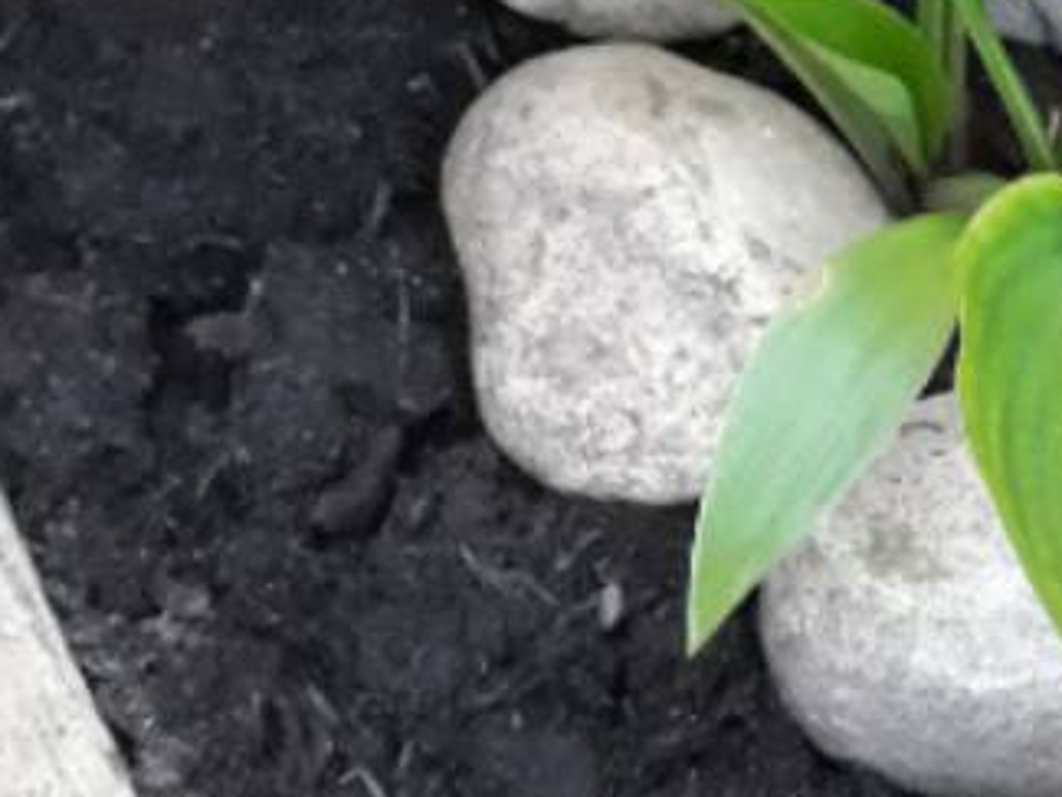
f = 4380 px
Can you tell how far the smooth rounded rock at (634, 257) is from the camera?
About 110.6 cm.
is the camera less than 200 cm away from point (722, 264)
Yes
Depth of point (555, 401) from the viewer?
111.1 cm, roughly.
